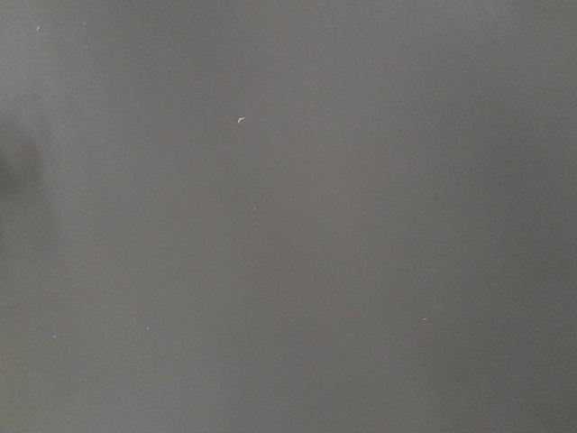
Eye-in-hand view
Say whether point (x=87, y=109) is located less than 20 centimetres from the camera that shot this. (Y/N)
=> N
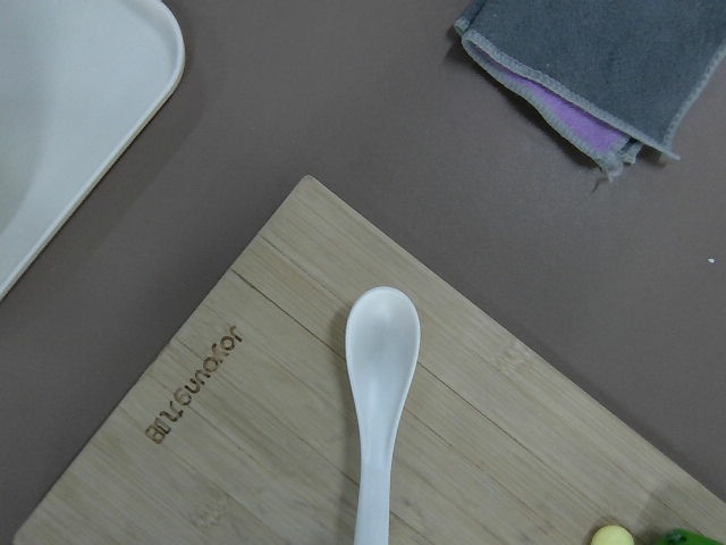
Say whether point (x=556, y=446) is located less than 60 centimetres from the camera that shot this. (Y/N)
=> Y
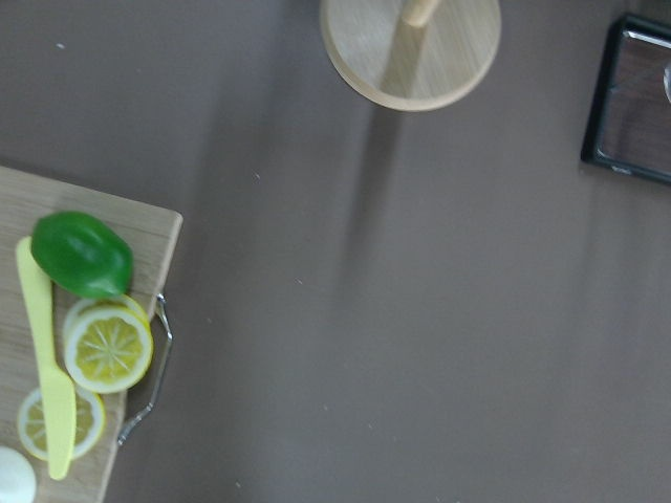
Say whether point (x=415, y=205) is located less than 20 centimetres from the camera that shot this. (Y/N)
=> N
